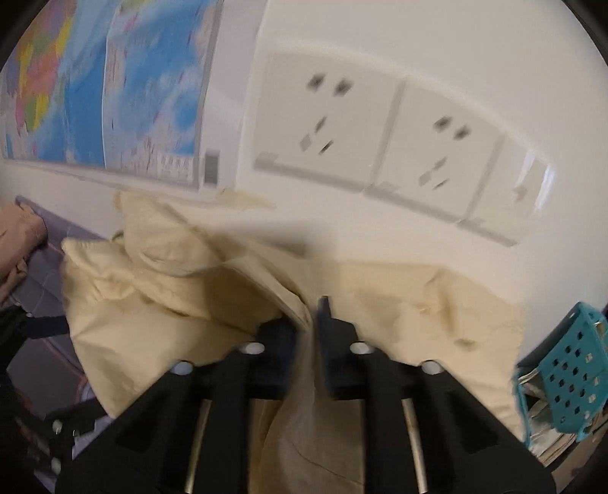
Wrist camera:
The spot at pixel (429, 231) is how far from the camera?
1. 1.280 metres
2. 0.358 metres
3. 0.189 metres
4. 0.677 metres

3

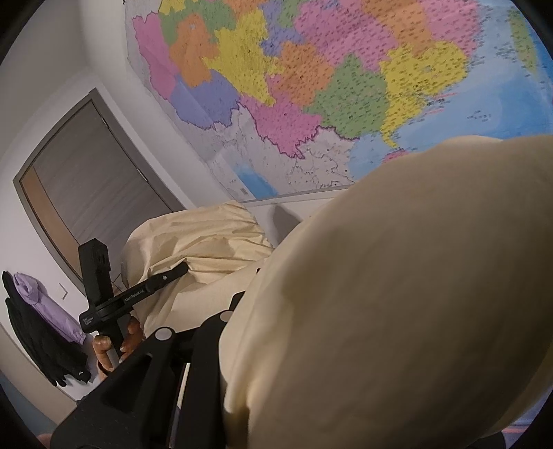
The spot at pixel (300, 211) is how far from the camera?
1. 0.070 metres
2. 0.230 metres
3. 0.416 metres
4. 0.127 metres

3

